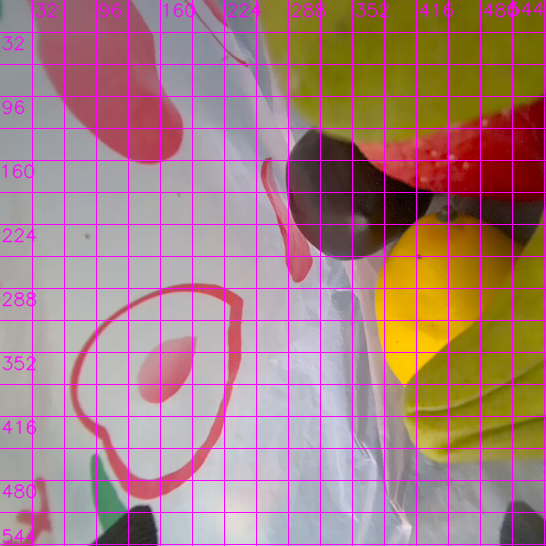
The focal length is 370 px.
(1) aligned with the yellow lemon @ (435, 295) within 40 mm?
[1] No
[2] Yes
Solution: 1
